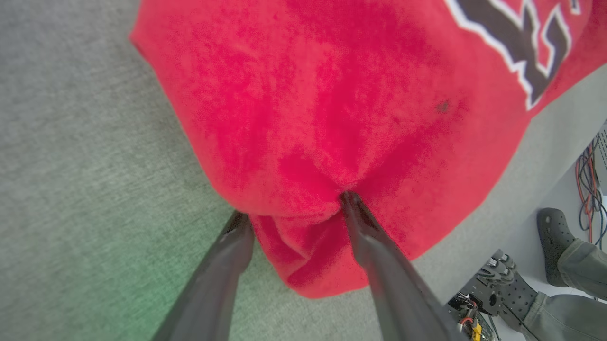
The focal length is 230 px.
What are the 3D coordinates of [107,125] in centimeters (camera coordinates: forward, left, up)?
(8.3, 7.1, 1.4)

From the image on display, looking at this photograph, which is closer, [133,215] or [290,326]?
[133,215]

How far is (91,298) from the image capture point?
8.1 cm

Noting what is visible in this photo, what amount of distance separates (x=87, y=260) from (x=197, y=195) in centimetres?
4.3

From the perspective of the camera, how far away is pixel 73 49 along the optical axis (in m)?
0.080

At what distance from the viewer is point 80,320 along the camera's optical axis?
3.13 inches

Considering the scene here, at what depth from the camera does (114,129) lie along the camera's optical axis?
0.084 metres

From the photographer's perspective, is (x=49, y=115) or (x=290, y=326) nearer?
(x=49, y=115)

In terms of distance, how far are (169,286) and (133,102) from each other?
73 millimetres

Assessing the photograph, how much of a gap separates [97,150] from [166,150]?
23mm

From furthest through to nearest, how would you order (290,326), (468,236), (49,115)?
(468,236), (290,326), (49,115)

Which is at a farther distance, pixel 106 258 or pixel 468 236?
pixel 468 236

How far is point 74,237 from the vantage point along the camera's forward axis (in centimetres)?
7.9

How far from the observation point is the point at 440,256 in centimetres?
15.2

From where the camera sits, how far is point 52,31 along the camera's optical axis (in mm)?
78

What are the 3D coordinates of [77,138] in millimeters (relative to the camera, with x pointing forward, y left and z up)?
(80, 79, 9)

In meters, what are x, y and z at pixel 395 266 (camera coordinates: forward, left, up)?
(0.065, -0.026, -0.029)

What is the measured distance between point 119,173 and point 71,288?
0.044m

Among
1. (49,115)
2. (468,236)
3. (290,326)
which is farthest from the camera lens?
(468,236)

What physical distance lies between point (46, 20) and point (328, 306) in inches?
6.62

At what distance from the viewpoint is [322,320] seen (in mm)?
118

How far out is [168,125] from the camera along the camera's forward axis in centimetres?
9.1

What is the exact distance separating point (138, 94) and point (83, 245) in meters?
0.058
